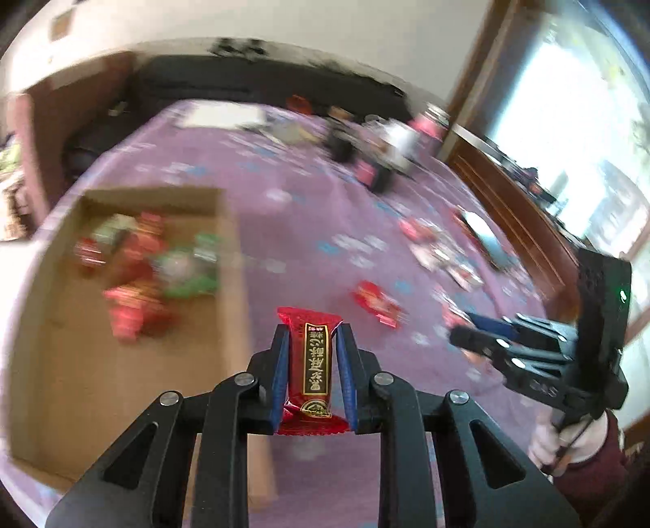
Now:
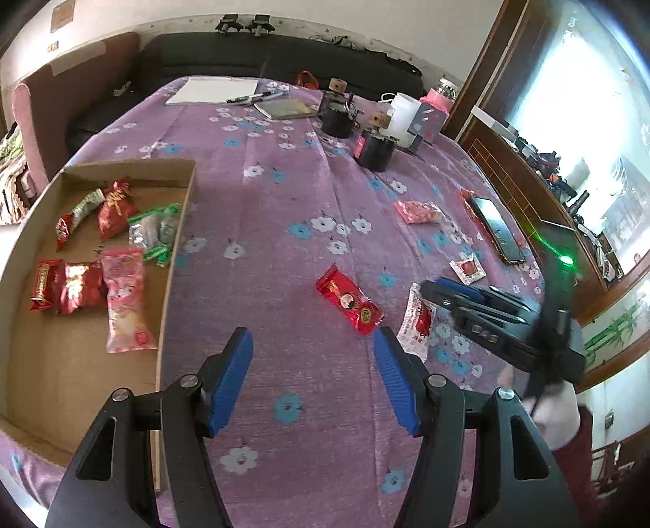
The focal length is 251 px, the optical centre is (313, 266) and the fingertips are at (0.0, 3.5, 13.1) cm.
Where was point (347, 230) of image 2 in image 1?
[365, 247]
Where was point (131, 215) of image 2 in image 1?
[163, 243]
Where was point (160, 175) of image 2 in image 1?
[193, 199]
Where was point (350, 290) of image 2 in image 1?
[379, 296]
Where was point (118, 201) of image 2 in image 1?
[148, 228]
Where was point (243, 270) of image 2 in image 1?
[286, 282]
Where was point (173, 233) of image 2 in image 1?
[213, 260]
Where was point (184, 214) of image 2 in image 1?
[222, 239]
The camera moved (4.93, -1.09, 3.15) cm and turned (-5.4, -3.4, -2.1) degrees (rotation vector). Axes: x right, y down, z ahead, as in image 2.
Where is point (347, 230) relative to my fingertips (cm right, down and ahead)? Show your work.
Same point in image 1: (365, 247)
Lens distortion: small
Corrected for the turn = (365, 247) rotated by (5.4, 3.4, 2.1) degrees = (383, 225)
Parallax in x = 383 - 347 = 36 px
Pixels from centre = 383 - 313 = 70 px
Depth = (focal length * move right - pixels from centre * move ahead) / parallax = (251 * 4.93 - 70 * 3.15) / 36 = (1237.43 - 220.5) / 36 = 1016.93 / 36 = 28.2 cm
Right of the camera = (x - centre x) * depth / focal length = (347 - 313) * 28.2 / 251 = 3.8 cm
Down from the camera = (y - centre y) * depth / focal length = (230 - 266) * 28.2 / 251 = -4.0 cm
Offset = (right, down, depth) - fingertips = (3.8, -4.0, 28.2) - (0.0, 3.5, 13.1) = (3.8, -7.5, 15.1) cm
Between the fingers? no
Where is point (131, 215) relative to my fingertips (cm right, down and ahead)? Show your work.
Same point in image 1: (163, 243)
Lens distortion: too large to triangulate
Estimated depth ~ 20.0 cm
Right of the camera ~ -18.3 cm
Down from the camera ~ -5.1 cm
Offset = (right, down, depth) - fingertips = (-18.3, -5.1, 20.0) - (0.0, 3.5, 13.1) = (-18.3, -8.6, 6.9) cm
Between the fingers? no
